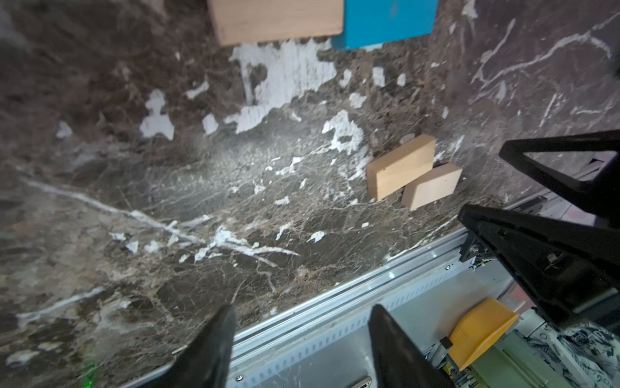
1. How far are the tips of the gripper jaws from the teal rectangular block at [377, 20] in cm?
13.9
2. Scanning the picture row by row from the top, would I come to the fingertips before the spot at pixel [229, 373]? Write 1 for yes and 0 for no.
1
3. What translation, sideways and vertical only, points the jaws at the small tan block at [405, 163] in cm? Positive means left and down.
(-8.3, -3.0)
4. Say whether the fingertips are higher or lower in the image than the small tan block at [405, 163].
lower
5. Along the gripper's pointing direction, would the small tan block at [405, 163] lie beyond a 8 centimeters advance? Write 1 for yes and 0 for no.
1
